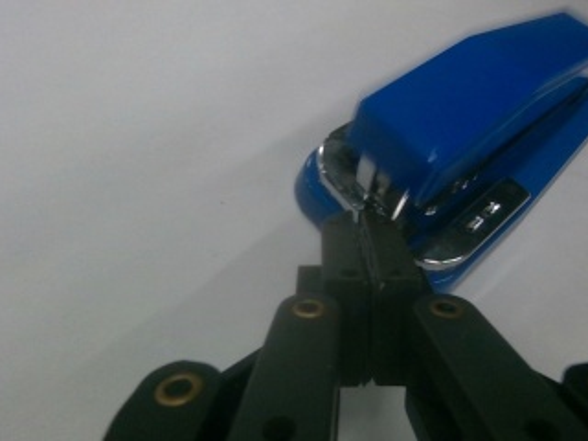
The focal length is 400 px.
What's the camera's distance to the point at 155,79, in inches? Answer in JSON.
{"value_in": 5.9}
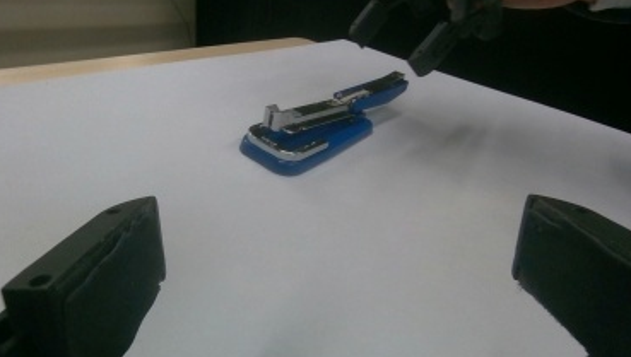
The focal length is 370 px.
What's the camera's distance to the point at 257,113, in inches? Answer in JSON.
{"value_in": 14.1}
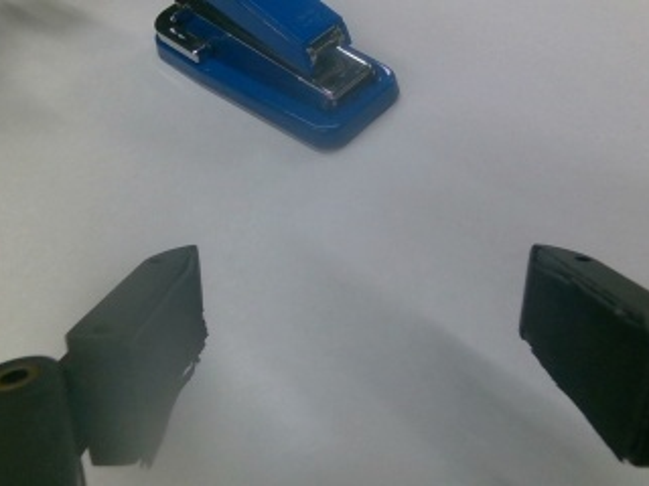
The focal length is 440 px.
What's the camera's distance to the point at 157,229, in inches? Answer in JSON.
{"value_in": 6.8}
